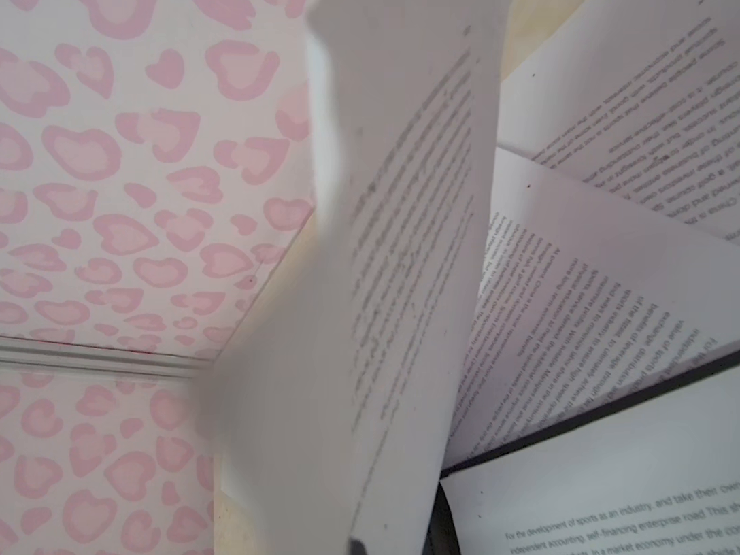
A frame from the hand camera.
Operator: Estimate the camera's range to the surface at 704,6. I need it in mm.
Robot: 221mm
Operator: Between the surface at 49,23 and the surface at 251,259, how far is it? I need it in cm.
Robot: 33.1cm
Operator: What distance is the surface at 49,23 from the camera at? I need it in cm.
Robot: 37.0cm
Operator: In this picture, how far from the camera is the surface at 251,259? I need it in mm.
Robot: 635mm
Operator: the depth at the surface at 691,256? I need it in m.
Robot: 0.204m
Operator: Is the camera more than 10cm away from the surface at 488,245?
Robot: Yes
